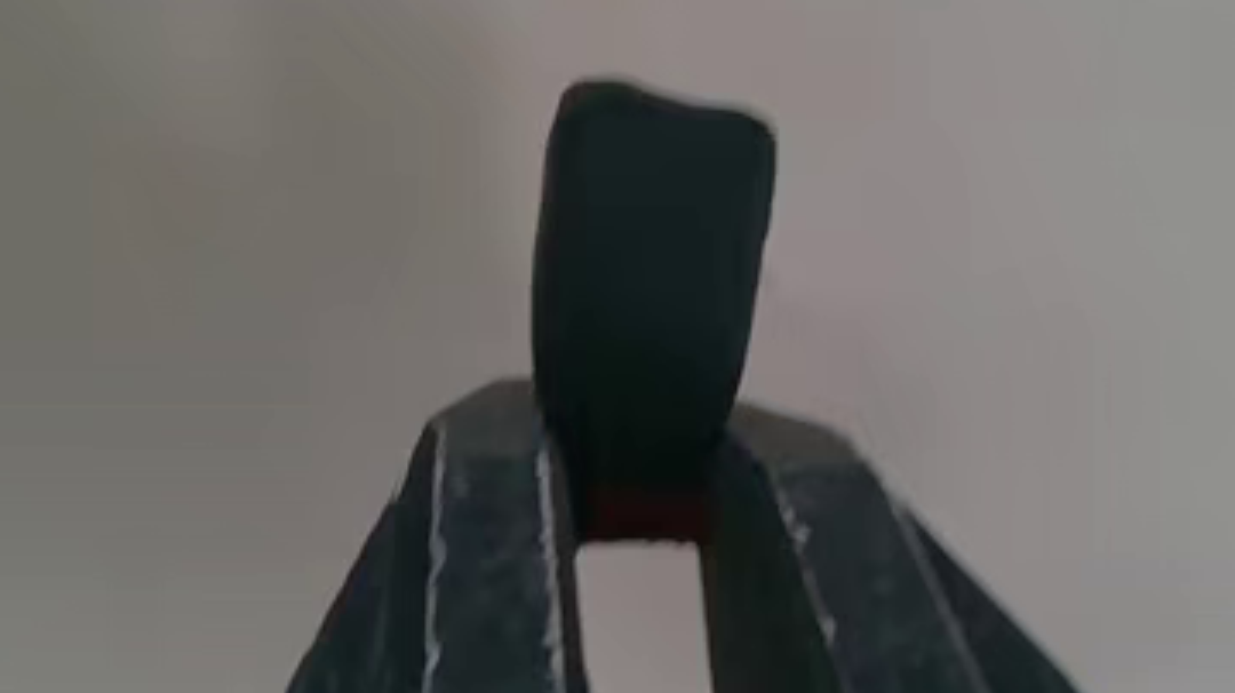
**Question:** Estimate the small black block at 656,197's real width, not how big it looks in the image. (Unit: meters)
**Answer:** 0.014 m

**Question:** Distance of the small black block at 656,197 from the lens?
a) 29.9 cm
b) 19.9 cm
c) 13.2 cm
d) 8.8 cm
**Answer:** d) 8.8 cm

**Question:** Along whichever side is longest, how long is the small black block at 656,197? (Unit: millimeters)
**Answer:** 27 mm

